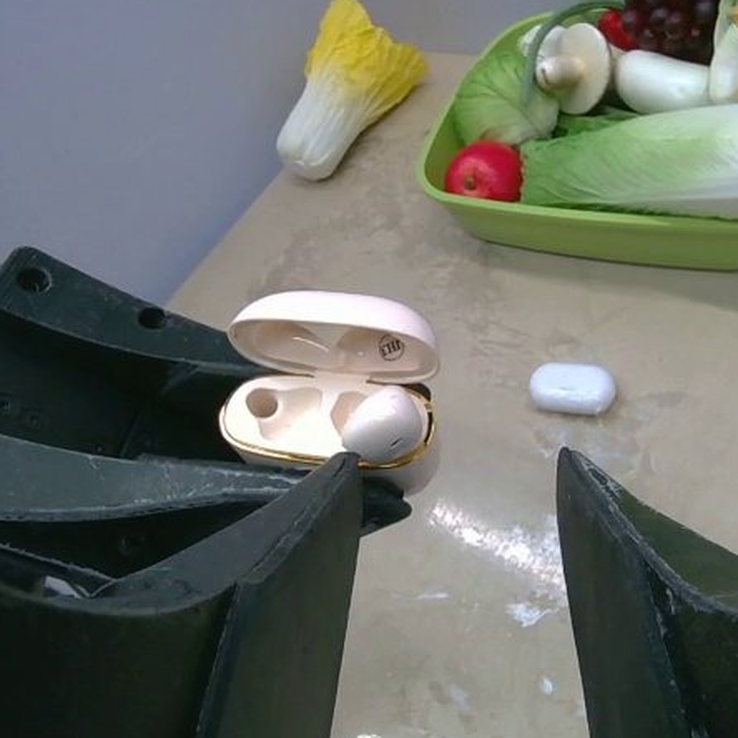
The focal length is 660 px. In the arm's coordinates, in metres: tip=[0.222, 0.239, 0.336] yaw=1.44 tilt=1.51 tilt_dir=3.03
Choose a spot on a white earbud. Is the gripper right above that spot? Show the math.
White earbud: pixel (386, 426)
Spot straight below the gripper: (630, 708)
Gap right in the image ≈ -0.012 m
Gap up in the image ≈ 0.005 m
Image right, in the arm's axes = (cos(yaw), sin(yaw)) = (cos(1.44), sin(1.44)) = (0.130, 0.991)
Image up, in the arm's axes = (-sin(yaw), cos(yaw)) = (-0.991, 0.130)
Move = gap right · image right + gap up · image up = -0.012 · (0.130, 0.991) + 0.005 · (-0.991, 0.130) = (-0.007, -0.011) m
Target = tip + move = (0.222, 0.239) + (-0.007, -0.011) = (0.215, 0.228) m
Length of the move = √((-0.007)² + (-0.011)²) = 0.013 m
Lined up (within 0.02 m)? 0.013 < 0.02, so yes
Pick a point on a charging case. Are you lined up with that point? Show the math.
Charging case: pixel (338, 346)
Spot straight below the gripper: (630, 708)
Gap right in the image ≈ -0.025 m
Gap up in the image ≈ 0.028 m
Image right, in the arm's axes = (cos(yaw), sin(yaw)) = (cos(1.44), sin(1.44)) = (0.130, 0.991)
Image up, in the arm's axes = (-sin(yaw), cos(yaw)) = (-0.991, 0.130)
Move = gap right · image right + gap up · image up = -0.025 · (0.130, 0.991) + 0.028 · (-0.991, 0.130) = (-0.031, -0.021) m
Target = tip + move = (0.222, 0.239) + (-0.031, -0.021) = (0.191, 0.218) m
Length of the move = √((-0.031)² + (-0.021)²) = 0.037 m
Lined up (within 0.02 m)? 0.037 ≥ 0.02, so no
